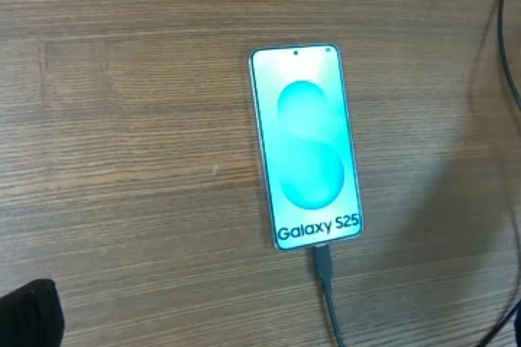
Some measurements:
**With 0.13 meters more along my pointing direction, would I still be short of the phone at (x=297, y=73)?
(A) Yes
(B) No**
A

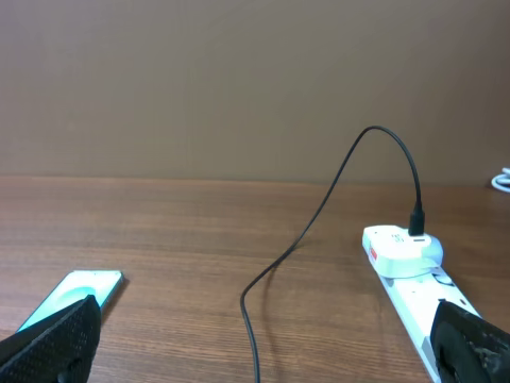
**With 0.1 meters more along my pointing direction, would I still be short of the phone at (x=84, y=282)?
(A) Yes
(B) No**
A

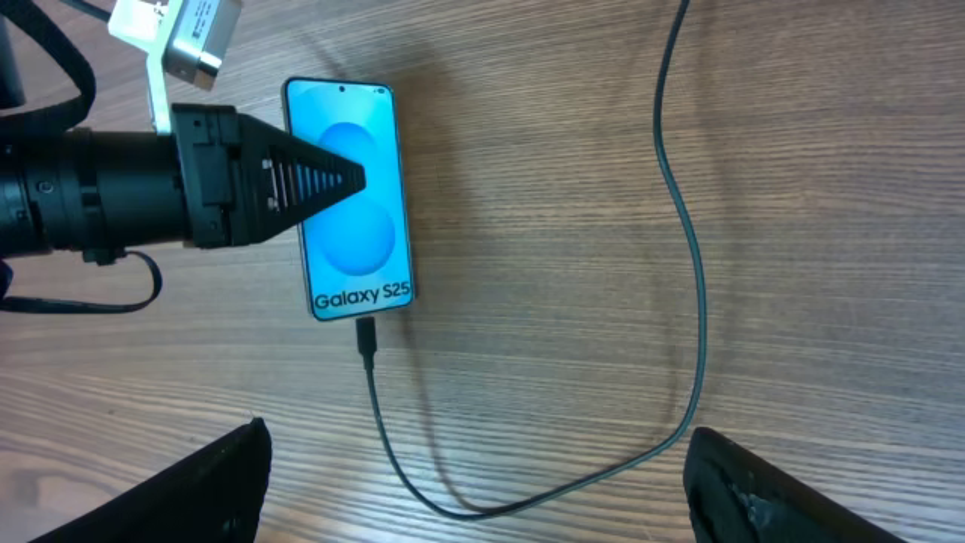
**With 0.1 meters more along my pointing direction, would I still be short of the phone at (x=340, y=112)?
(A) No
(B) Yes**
B

